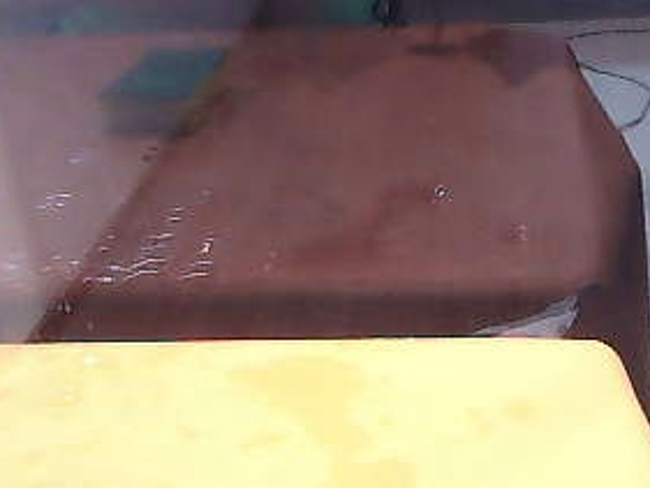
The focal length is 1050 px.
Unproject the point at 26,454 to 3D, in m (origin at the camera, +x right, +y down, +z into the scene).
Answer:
(-0.126, 0.090, 0.455)

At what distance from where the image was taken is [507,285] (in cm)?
56.1

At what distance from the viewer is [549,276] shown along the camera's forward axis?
22.28 inches

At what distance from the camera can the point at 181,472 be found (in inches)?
17.13

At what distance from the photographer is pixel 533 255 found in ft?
1.93

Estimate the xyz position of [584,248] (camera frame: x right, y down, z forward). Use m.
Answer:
(0.148, 0.003, 0.591)

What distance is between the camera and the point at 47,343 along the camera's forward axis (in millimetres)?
550

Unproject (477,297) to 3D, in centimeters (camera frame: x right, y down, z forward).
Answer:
(8.2, 2.8, 55.7)

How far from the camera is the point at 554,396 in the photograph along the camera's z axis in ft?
1.52

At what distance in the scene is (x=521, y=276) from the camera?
0.57 meters

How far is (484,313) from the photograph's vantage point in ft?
1.81

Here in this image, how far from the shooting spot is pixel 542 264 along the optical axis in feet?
1.90
